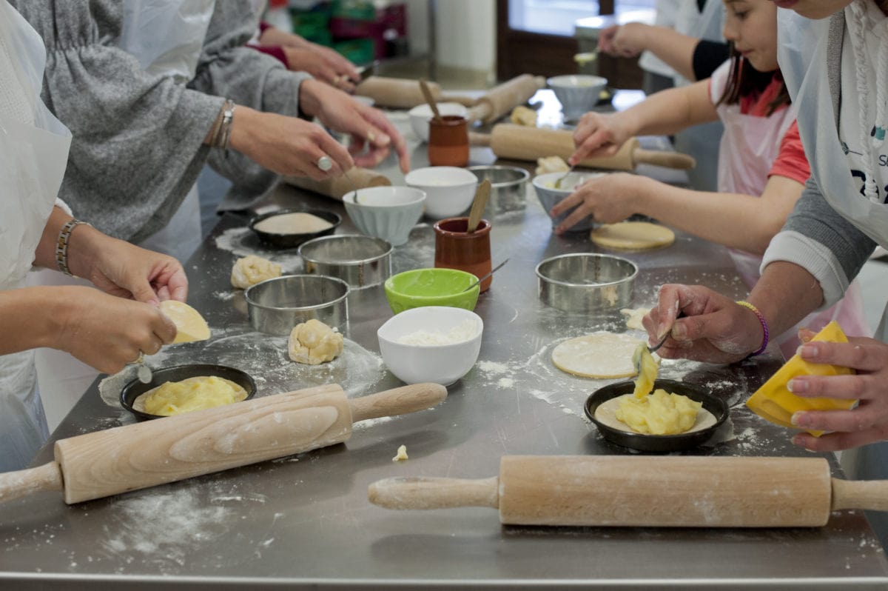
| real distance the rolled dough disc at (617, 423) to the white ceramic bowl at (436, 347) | 0.21 m |
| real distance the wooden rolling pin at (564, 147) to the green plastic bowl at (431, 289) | 0.71 m |
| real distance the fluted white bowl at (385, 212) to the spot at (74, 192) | 0.43 m |
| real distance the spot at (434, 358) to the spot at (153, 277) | 0.37 m |
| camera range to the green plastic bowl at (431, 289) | 1.70 m |
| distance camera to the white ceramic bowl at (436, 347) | 1.47 m |
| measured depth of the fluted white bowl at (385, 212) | 1.91 m |
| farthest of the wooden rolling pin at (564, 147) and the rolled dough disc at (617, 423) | The wooden rolling pin |
